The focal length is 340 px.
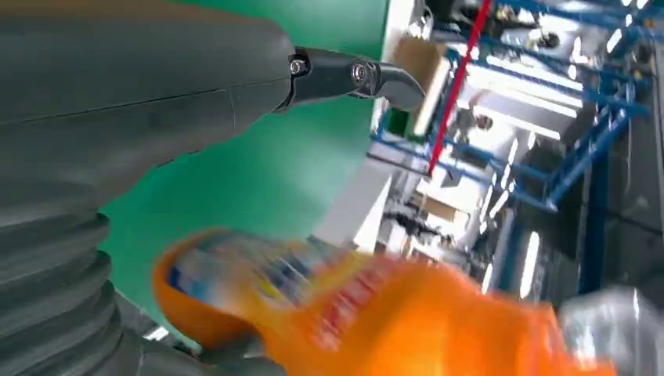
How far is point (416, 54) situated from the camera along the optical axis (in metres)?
0.994

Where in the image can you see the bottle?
[377,314]

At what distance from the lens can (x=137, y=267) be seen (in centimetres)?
40.7

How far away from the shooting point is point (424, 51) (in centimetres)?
99.2
